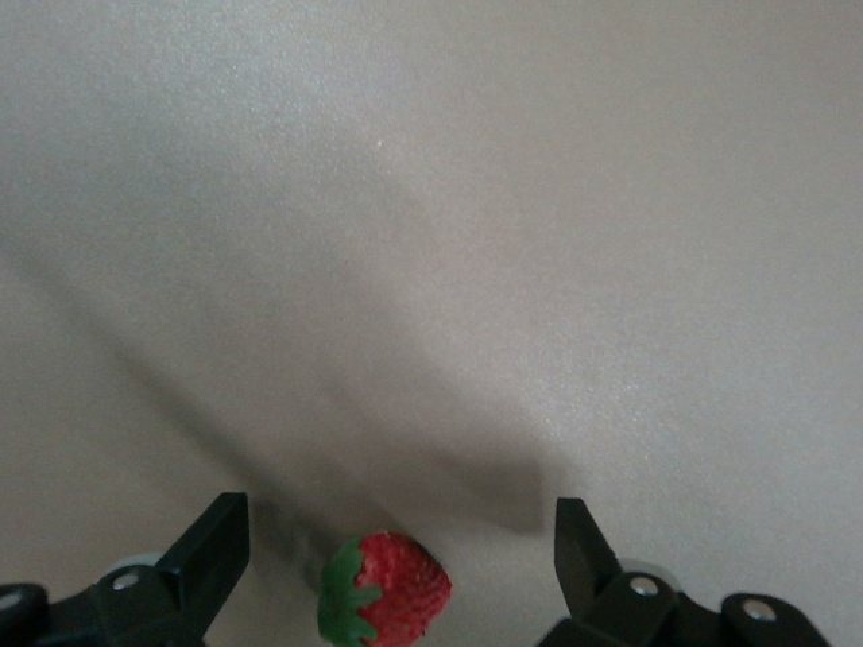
required end effector move to reach the strawberry at pixel (384, 589):
0.3 cm to the left, 0.1 cm down, 3.2 cm back
